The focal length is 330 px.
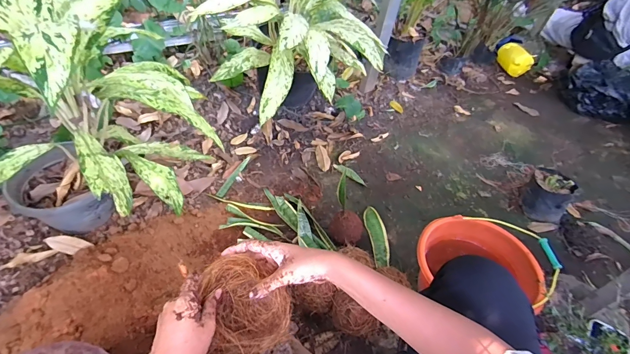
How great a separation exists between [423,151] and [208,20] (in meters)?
0.934

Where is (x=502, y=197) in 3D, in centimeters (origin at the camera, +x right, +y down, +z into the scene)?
(65.3, 7.2, 114.6)

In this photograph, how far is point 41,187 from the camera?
0.852 meters

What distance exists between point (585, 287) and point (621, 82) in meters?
1.118

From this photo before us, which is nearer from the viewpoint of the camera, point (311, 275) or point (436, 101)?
point (311, 275)

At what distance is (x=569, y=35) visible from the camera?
1.583m

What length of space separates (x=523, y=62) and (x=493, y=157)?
72.3cm

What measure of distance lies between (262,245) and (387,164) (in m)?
0.872

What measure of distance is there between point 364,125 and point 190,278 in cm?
107.3

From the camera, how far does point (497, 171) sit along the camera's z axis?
1.210m

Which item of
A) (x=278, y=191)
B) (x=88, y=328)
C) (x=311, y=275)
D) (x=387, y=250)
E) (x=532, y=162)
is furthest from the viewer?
(x=532, y=162)

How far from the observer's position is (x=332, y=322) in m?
0.822

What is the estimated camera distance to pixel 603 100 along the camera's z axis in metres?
1.441

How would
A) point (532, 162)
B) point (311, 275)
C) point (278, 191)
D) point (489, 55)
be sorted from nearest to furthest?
point (311, 275) < point (278, 191) < point (532, 162) < point (489, 55)

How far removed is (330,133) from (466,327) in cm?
101.0

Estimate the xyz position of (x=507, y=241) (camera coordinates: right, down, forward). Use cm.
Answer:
(47.2, 15.8, 80.8)

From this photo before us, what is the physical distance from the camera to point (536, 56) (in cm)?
170.5

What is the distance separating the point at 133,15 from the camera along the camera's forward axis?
1.466 m

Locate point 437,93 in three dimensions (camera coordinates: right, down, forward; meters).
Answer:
(0.578, -0.393, 1.554)

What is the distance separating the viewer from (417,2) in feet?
4.617

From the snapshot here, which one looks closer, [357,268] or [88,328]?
[357,268]

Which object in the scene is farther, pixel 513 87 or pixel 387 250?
pixel 513 87

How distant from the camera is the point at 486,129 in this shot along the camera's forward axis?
137.4cm
